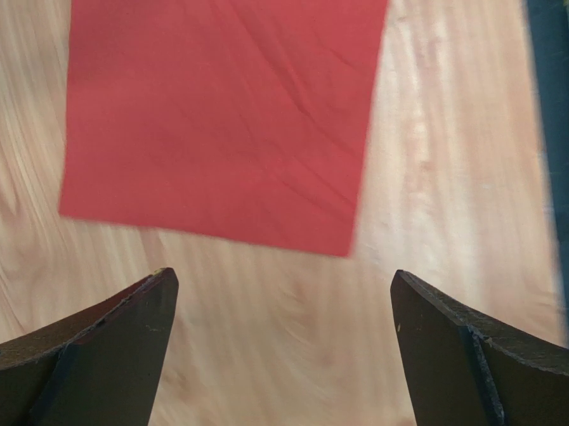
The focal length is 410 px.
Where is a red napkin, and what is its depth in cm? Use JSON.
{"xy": [220, 84], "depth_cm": 26.6}
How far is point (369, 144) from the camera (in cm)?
26.8
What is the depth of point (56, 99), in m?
0.274
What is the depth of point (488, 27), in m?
0.255
